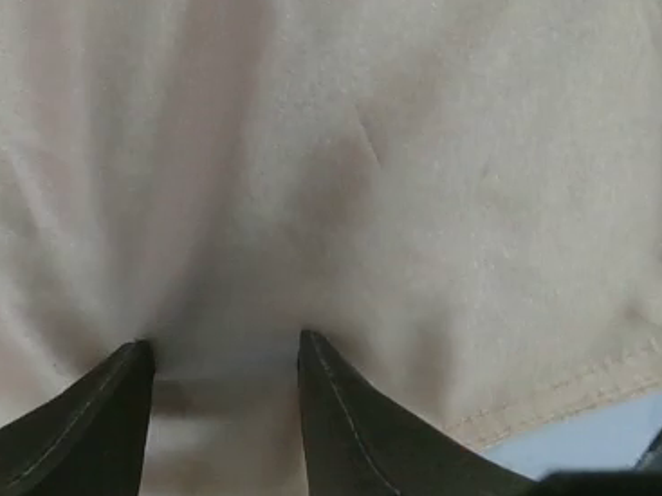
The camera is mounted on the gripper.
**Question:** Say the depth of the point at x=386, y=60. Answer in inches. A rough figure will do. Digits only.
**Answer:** 5

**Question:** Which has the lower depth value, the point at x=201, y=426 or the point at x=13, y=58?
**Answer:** point at x=13, y=58

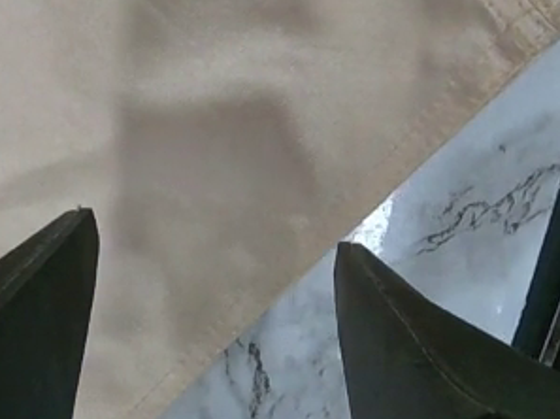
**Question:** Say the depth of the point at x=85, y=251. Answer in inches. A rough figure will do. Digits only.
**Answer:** 7

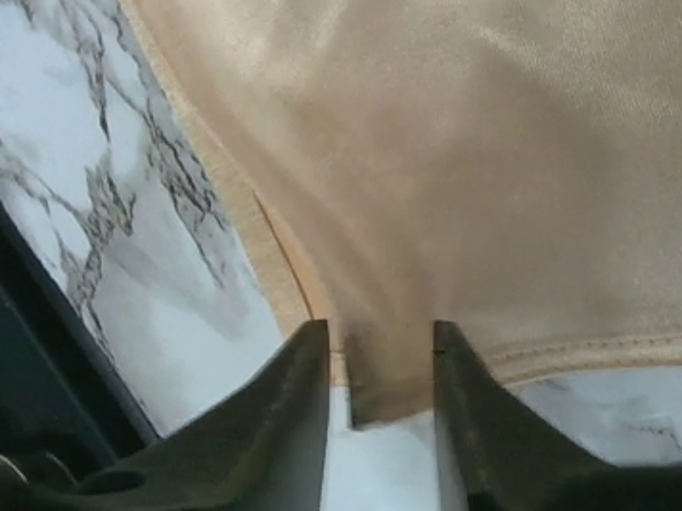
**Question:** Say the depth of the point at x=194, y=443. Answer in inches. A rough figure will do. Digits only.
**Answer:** 4

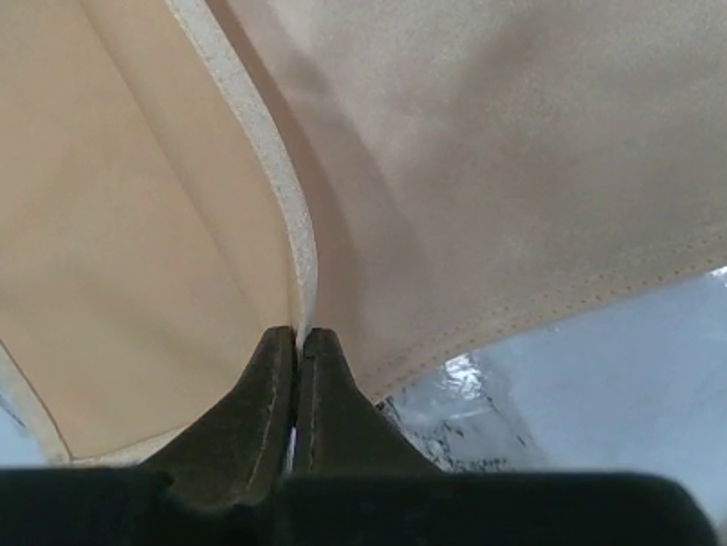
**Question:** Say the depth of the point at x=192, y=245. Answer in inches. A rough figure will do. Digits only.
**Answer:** 7

